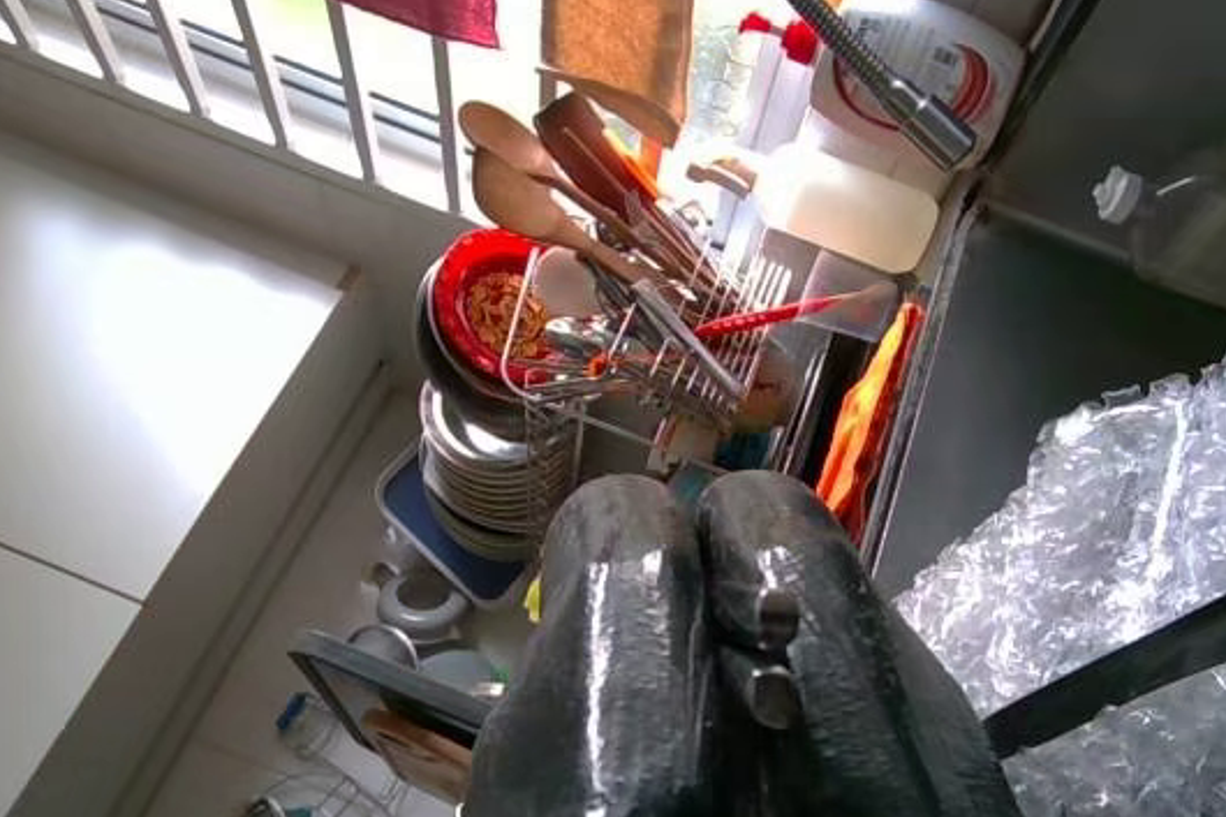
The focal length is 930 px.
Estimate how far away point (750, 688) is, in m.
0.064
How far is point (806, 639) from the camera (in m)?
0.065
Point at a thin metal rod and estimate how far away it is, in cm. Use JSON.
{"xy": [357, 98], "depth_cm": 91.3}
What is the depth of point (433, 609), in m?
1.323
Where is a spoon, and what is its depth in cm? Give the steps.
Pixel: (514, 202)
Opposite edges: (472, 174), (636, 278)
Apparent span = √((636 − 472)² + (278 − 174)²) = 194 px
Actual span ≈ 17.1 cm
Distance from the camera = focal length × actual span / apparent span = 930 × 17.1 / 194 = 82.0 cm
